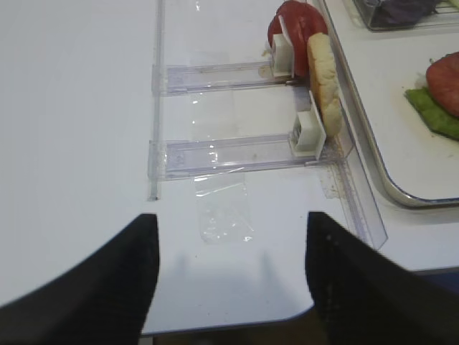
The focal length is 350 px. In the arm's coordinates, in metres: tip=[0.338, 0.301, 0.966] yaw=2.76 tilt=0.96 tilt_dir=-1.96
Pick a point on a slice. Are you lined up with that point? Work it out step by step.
Slice: pixel (320, 59)
Where the gripper would land, going straight down: (228, 318)
Error right in the image ~ 0.073 m
Error up in the image ~ 0.170 m
Image right, in the arm's axes = (cos(yaw), sin(yaw)) = (cos(2.76), sin(2.76)) = (-0.928, 0.372)
Image up, in the arm's axes = (-sin(yaw), cos(yaw)) = (-0.372, -0.928)
Move = error right * image right + error up * image up = 0.073 * (-0.928, 0.372) + 0.170 * (-0.372, -0.928) = (-0.131, -0.131) m
Goal = tip + move = (0.338, 0.301) + (-0.131, -0.131) = (0.207, 0.170) m
Length of the move = sqrt((-0.131)**2 + (-0.131)**2) = 0.185 m
Lined up (within 0.02 m)? 0.185 >= 0.02, so no
